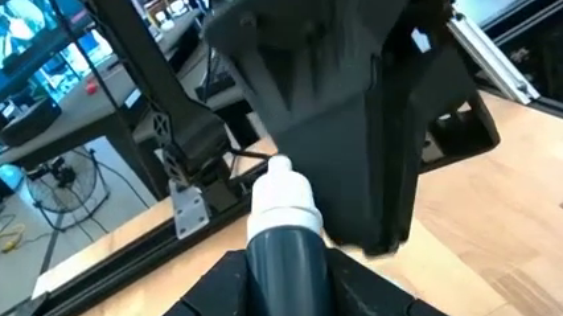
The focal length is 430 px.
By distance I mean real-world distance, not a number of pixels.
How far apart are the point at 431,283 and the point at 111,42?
399 millimetres

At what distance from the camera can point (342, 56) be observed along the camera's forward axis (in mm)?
118

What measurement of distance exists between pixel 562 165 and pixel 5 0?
124.6 centimetres

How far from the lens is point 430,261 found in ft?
1.314

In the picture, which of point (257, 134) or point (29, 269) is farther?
point (29, 269)

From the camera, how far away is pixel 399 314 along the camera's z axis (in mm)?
70

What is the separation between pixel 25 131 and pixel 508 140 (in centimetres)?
99.7

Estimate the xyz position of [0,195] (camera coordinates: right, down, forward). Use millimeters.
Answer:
(-3016, 390, 4290)

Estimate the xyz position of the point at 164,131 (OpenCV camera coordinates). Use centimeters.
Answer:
(-14.4, -3.2, 51.8)

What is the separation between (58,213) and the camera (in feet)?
9.796

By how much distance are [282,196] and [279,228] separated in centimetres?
1.1

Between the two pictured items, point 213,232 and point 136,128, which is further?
point 136,128

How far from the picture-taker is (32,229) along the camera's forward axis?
10.523 ft

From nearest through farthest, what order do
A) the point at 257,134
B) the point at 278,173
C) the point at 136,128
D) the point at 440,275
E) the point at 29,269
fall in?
the point at 278,173 → the point at 440,275 → the point at 257,134 → the point at 136,128 → the point at 29,269

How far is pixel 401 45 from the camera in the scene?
0.152 meters

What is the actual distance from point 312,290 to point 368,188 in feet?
0.097

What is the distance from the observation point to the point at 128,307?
0.537m

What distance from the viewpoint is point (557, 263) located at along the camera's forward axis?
34.9cm

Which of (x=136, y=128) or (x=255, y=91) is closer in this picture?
(x=255, y=91)

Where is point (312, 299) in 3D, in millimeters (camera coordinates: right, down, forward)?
(6, 29, 88)

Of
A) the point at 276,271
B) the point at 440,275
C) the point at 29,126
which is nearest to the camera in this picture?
the point at 276,271

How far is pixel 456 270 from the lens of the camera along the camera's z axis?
15.02 inches

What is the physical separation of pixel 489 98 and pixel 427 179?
152mm
